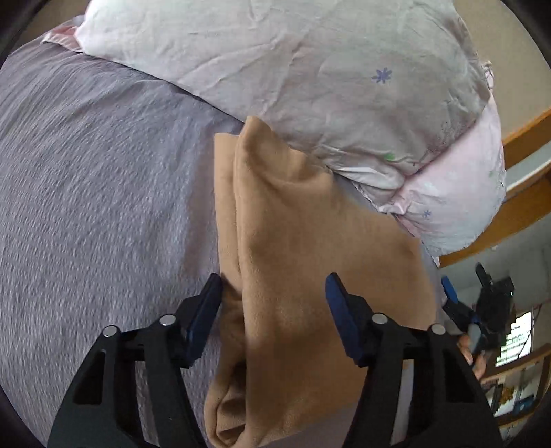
(1) Given 80 millimetres, is pixel x=313, y=249 nearer the camera than that?
Solution: no
(2) Could you estimate how far pixel x=422, y=227 is from the camera? Tell me briefly.
Solution: Approximately 428 millimetres.
(3) does pixel x=301, y=331 sit further than 210 millimetres away from the lens
Solution: no
(4) Next, the distance between pixel x=313, y=249 and pixel x=301, y=331. Tell me briefly.
Solution: About 65 millimetres apart.
